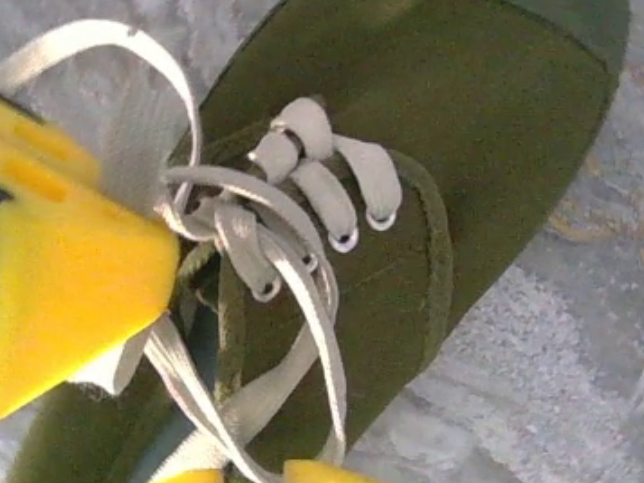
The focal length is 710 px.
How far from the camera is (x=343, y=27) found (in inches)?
8.07

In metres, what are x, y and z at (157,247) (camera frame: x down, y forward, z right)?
(0.001, 0.112, -0.027)

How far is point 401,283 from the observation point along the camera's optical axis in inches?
7.05

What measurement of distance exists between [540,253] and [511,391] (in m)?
0.044

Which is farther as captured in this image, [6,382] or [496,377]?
[496,377]

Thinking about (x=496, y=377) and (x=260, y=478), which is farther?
(x=496, y=377)

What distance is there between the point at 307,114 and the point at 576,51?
7.5cm

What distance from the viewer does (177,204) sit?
0.155 metres

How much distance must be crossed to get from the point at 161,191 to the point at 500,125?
0.337 ft

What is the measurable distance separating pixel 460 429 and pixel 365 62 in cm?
11.5

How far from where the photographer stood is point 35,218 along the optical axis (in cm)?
8.9

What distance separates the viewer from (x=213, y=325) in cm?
16.8

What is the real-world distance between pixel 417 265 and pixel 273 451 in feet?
0.191

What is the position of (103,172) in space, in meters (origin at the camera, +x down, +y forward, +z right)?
(-0.011, 0.112, -0.036)

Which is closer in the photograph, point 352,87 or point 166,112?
point 166,112

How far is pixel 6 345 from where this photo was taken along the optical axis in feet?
0.302

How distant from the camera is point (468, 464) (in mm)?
220

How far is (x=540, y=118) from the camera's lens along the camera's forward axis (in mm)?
187

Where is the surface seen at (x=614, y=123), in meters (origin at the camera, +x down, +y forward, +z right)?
(-0.037, 0.230, 0.091)

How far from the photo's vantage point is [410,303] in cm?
18.0

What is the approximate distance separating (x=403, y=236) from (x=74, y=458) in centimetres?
10.8

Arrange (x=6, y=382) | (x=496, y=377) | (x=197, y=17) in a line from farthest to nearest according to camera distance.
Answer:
(x=197, y=17) → (x=496, y=377) → (x=6, y=382)

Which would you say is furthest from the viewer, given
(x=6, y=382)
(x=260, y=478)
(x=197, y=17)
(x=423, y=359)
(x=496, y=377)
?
(x=197, y=17)
